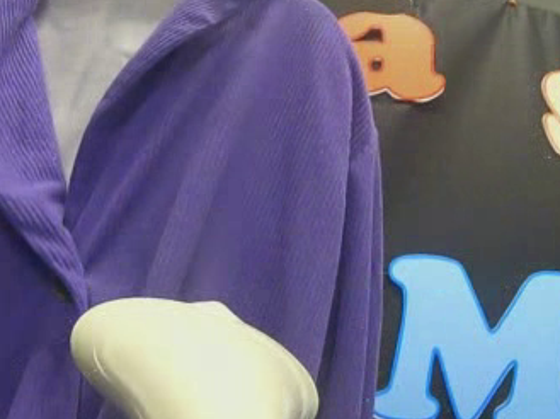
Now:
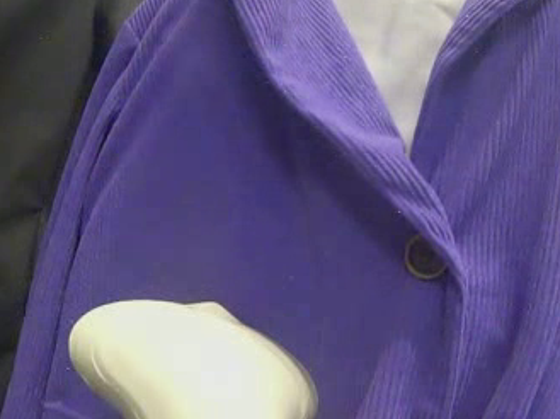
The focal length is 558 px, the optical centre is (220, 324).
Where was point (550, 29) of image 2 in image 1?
[210, 68]
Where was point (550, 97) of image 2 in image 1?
[193, 134]
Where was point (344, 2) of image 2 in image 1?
[52, 58]
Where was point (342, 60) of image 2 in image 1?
[29, 115]
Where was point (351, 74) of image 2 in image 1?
[33, 127]
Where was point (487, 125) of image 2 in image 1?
[132, 164]
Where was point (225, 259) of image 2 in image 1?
out of view
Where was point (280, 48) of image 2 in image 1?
out of view
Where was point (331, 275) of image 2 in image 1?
out of view
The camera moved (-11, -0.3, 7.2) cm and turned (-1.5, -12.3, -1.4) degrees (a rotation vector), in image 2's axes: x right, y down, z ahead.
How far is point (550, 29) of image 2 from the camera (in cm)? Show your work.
Match in image 1: (210, 68)
Lens distortion: too large to triangulate
Estimated depth ≈ 21.5 cm
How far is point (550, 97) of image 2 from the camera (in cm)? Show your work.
Match in image 1: (193, 134)
Lens distortion: too large to triangulate
Estimated depth ≈ 21.6 cm
